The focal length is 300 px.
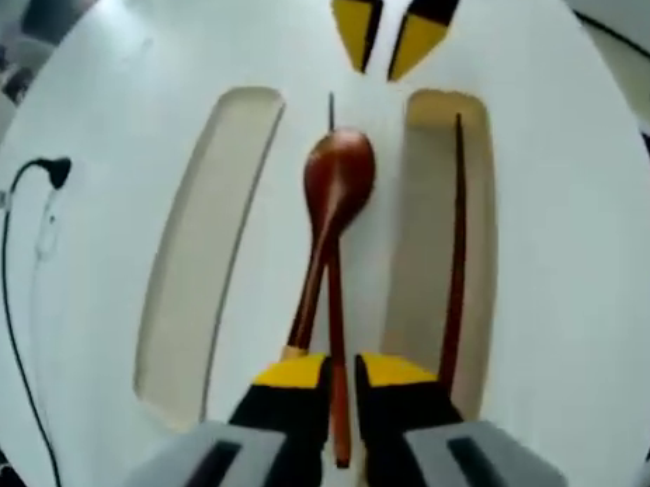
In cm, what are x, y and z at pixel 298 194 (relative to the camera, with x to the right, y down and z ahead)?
(-1.6, -2.8, 16.9)

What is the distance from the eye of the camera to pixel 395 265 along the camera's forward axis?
0.149 meters

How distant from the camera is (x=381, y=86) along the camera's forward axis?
182 mm

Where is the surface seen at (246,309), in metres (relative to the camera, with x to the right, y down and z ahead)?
(-0.043, 0.036, 0.156)

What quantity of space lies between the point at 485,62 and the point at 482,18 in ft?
0.261

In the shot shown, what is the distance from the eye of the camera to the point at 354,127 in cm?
17.5

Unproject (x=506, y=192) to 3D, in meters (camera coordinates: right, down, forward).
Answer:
(0.108, -0.029, 0.149)

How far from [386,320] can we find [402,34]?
0.141 m

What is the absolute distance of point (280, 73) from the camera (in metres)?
0.199

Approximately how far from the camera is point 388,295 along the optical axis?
14.6 centimetres

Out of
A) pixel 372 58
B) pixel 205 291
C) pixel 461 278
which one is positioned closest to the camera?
pixel 461 278

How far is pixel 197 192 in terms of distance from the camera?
18.0 cm

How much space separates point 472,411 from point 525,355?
42mm

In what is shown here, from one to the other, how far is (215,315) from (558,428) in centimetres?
21.7

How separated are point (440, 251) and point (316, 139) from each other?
10.1cm

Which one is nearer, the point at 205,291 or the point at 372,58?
the point at 205,291

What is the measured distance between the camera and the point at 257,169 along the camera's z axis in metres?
0.177

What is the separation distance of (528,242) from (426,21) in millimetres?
130

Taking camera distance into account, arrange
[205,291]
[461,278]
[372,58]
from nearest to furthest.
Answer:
[461,278]
[205,291]
[372,58]

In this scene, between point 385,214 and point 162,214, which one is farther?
point 162,214

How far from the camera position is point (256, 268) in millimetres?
161

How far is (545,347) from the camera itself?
0.123 m
